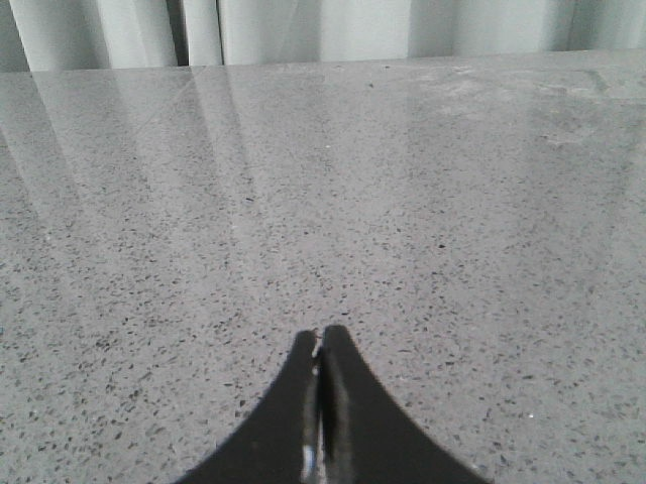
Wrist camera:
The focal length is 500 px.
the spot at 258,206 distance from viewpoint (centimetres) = 31.6
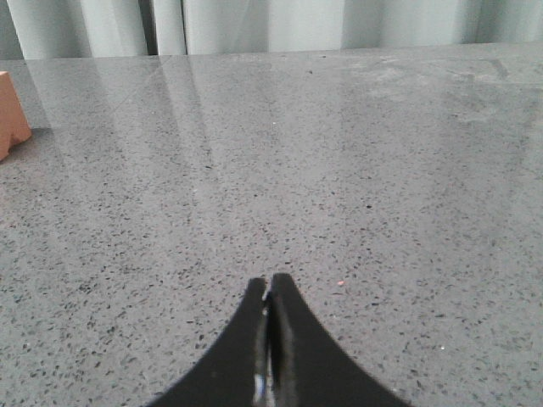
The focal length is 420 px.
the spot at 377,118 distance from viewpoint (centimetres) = 39.2
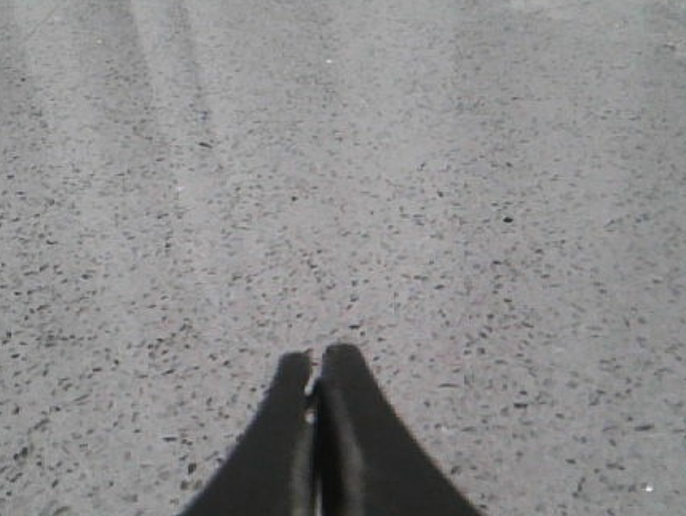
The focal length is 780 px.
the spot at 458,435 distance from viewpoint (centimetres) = 19.6
